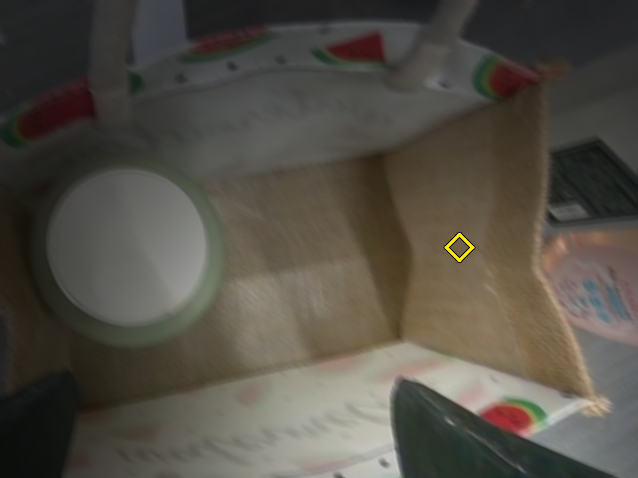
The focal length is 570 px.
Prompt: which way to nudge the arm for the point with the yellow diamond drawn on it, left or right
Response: Right.

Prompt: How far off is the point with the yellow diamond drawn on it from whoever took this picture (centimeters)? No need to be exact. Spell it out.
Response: Twenty-six centimetres.

